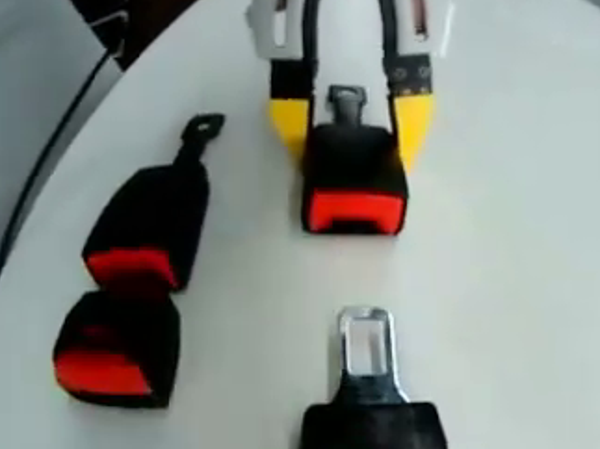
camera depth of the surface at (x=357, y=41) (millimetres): 391
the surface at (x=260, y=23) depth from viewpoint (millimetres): 176
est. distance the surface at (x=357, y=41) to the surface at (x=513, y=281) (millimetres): 316
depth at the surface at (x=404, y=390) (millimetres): 142
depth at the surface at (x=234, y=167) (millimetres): 243
